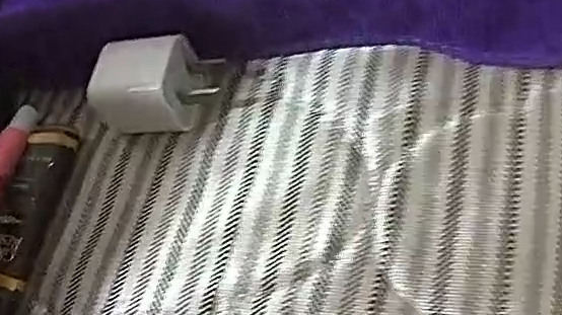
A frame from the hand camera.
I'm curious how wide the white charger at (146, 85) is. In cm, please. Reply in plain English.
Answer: To grasp the white charger at (146, 85), the gripper must open about 3.1 centimeters.
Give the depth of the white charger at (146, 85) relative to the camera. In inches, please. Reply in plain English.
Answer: Along the camera's viewing axis, the white charger at (146, 85) is 7.5 inches out.
